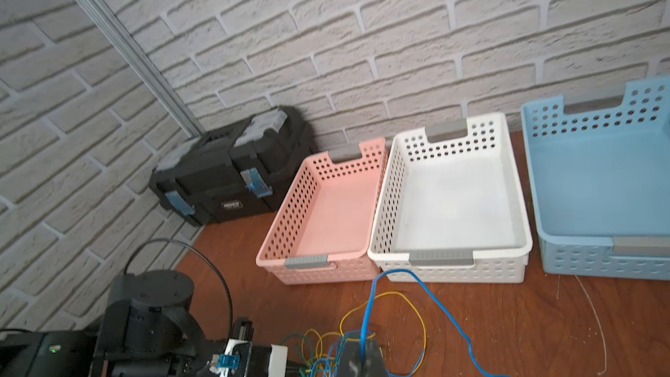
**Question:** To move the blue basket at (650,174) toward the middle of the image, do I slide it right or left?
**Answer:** left

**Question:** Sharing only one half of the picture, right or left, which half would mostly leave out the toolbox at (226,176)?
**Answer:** right

